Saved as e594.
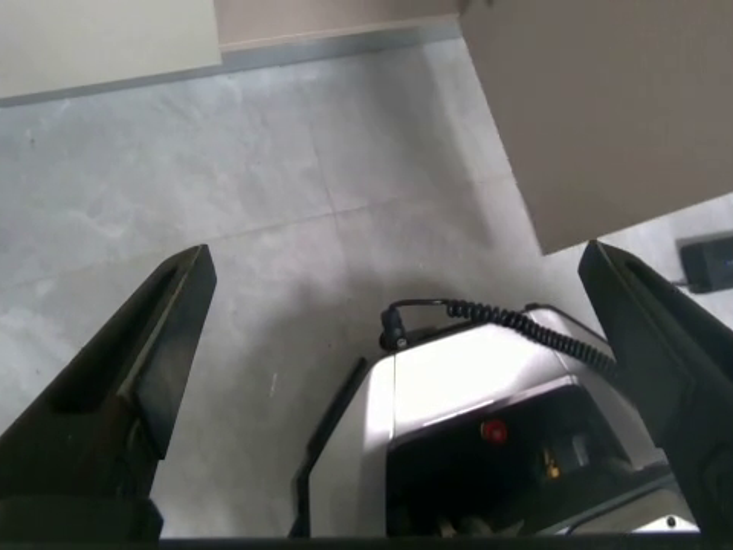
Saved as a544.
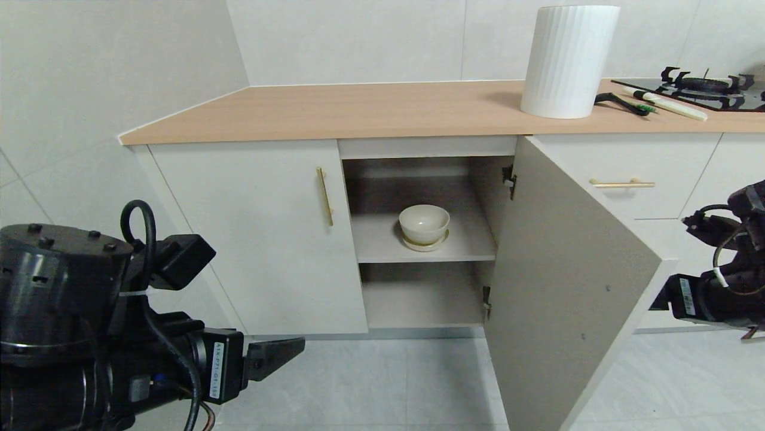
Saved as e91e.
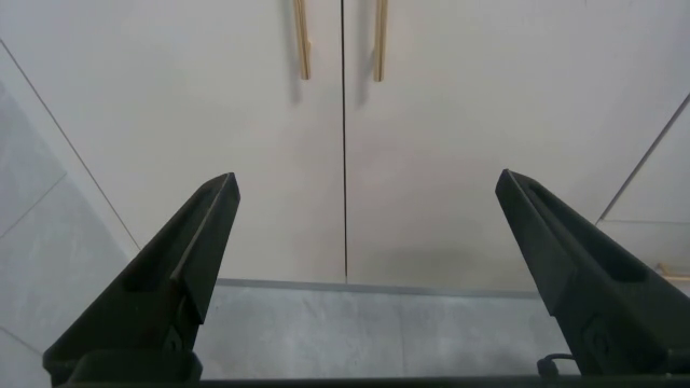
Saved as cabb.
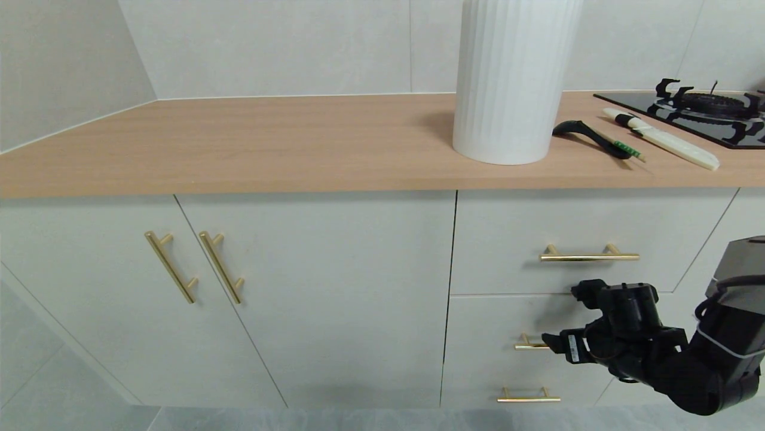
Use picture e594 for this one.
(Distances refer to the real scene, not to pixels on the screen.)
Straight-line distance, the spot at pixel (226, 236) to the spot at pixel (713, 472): 72 centimetres.
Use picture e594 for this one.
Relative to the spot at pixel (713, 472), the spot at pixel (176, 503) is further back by 60 centimetres.
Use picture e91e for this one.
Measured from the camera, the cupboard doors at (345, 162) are 47 centimetres away.
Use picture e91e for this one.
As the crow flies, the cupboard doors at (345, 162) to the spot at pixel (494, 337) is 50 centimetres.
